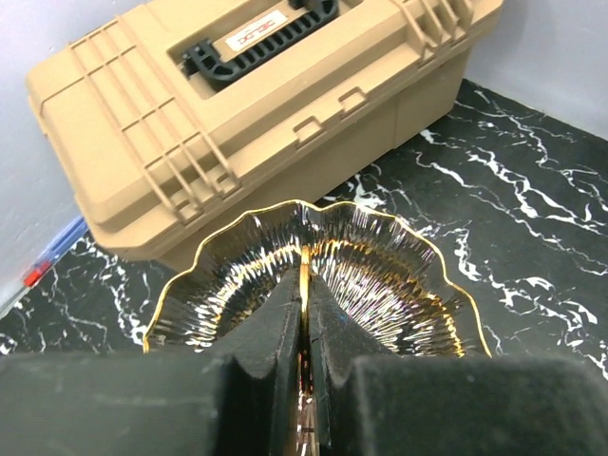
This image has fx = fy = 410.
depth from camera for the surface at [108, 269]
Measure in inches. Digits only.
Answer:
21.3
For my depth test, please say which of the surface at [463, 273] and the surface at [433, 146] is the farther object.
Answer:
surface at [433, 146]
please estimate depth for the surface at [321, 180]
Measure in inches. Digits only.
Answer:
19.2
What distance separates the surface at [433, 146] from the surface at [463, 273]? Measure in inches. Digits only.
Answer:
6.9
